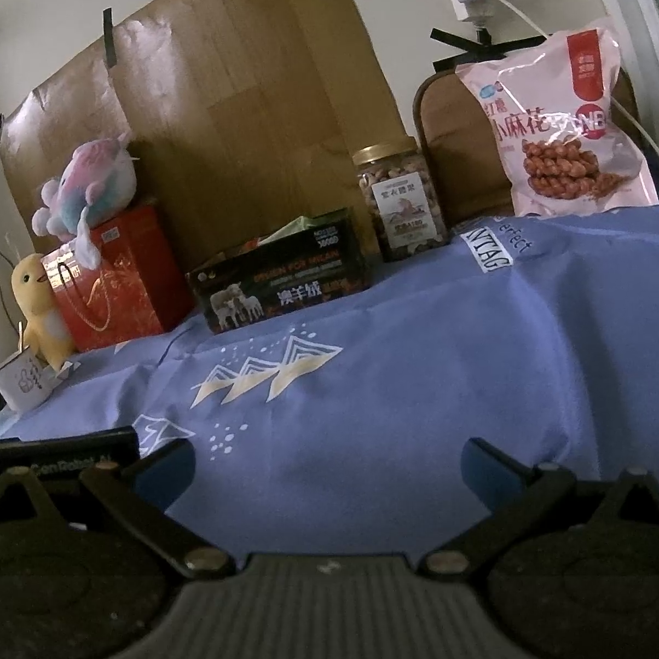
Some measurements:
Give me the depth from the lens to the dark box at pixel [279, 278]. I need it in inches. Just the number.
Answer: 17.2
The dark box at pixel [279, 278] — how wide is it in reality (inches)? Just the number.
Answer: 3.3
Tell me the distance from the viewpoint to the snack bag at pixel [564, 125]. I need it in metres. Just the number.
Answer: 0.350
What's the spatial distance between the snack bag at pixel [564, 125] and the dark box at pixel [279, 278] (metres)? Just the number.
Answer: 0.369
